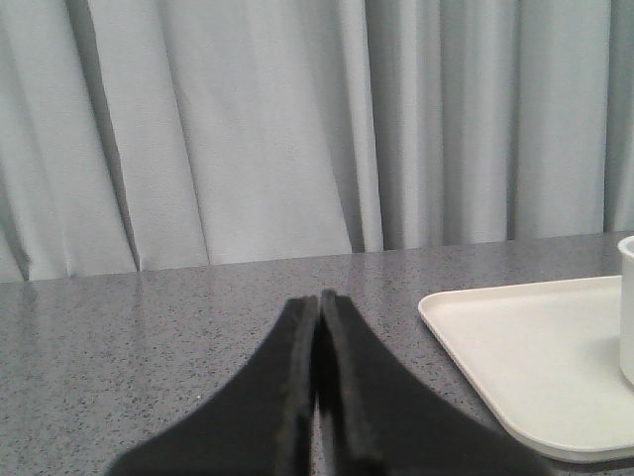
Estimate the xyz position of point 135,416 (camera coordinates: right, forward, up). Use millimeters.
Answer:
(-117, 313, -128)

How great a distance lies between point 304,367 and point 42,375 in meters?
0.37

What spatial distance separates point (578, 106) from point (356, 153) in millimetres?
298

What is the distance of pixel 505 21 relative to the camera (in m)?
0.61

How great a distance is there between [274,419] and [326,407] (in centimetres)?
3.3

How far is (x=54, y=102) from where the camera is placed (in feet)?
1.87

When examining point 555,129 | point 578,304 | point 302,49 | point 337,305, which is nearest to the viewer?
point 337,305

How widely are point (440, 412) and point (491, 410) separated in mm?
247

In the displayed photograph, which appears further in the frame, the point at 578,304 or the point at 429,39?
the point at 429,39

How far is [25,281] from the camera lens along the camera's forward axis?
2.025ft

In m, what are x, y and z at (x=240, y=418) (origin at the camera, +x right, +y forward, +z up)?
(-0.010, 0.066, -0.027)

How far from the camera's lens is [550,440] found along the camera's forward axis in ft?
0.86

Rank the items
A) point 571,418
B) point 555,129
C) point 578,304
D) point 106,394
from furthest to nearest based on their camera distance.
point 555,129 > point 578,304 > point 106,394 > point 571,418

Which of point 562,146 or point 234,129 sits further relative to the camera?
point 562,146

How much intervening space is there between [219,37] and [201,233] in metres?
0.24

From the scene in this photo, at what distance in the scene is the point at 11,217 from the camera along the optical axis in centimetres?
61.1

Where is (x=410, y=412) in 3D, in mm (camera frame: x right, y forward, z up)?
(13, 68, -27)

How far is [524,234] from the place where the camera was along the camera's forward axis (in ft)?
2.30

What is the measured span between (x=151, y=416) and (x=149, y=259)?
33.8cm

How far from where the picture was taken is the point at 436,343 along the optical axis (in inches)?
15.04

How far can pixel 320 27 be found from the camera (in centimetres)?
61.0

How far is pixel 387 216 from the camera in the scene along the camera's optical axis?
675 mm

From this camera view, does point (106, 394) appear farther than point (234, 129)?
No
